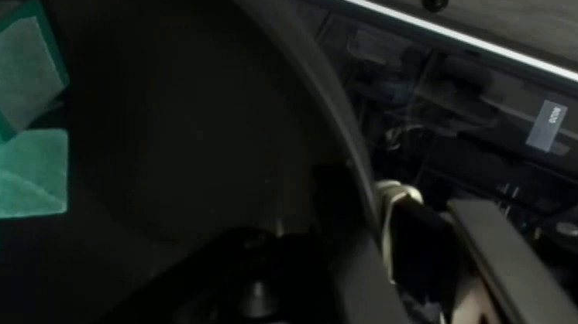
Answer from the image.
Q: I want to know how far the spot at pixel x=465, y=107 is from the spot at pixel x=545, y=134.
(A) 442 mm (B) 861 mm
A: B
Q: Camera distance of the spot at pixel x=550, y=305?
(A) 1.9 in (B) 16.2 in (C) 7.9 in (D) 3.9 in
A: D
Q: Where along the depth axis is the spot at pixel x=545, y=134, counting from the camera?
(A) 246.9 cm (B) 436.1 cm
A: A
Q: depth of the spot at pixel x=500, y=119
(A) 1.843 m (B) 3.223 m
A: B
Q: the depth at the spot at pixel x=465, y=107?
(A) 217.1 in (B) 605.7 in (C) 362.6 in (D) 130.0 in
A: D
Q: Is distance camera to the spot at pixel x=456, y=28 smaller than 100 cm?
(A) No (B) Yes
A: A
